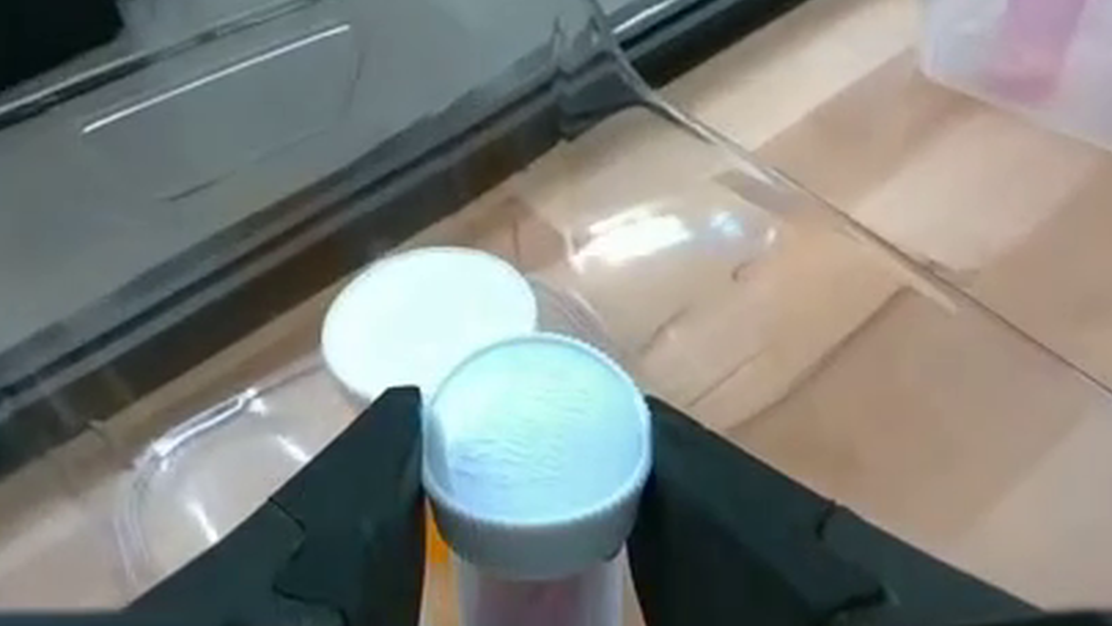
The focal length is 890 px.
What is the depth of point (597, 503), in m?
0.087
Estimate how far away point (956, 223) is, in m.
0.275
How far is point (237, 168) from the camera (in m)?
0.236
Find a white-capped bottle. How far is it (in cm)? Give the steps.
Pixel: (534, 514)
Edge pixels: (443, 534), (630, 534)
Apparent size = 630 - 443 = 187 px
Actual size ≈ 1.9 cm
Distance from the camera = focal length · actual size / apparent size = 890 · 1.9 / 187 = 9.0 cm
